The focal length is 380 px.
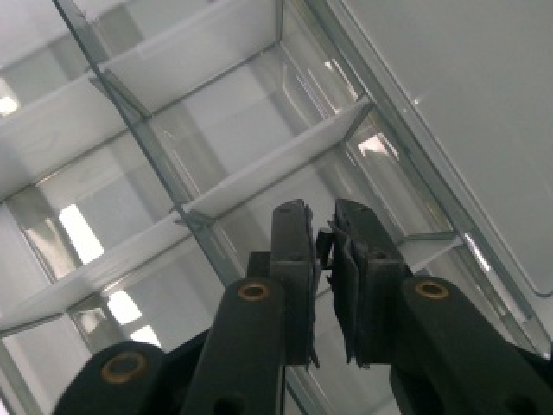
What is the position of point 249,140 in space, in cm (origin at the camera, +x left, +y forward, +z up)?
(1.0, 14.8, 2.6)

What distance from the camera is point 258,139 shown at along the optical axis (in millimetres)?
149

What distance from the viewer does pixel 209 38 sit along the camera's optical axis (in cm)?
12.3

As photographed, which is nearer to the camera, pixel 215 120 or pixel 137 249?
pixel 137 249

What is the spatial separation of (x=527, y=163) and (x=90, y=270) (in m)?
0.159

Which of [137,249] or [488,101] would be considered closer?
[137,249]

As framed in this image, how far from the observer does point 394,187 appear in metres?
0.147

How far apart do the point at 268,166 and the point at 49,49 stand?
0.109 m

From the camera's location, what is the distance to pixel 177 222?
0.107 m

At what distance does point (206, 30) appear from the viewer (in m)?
0.118

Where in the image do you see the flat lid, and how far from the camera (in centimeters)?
(491,111), 14.3 centimeters

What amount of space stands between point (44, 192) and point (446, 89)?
0.524ft

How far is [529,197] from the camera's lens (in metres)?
0.140

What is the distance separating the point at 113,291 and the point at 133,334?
1.8 cm

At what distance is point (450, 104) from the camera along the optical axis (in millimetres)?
142

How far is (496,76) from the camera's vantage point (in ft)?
0.476

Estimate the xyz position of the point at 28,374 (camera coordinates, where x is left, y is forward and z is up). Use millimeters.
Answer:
(91, 140, -61)
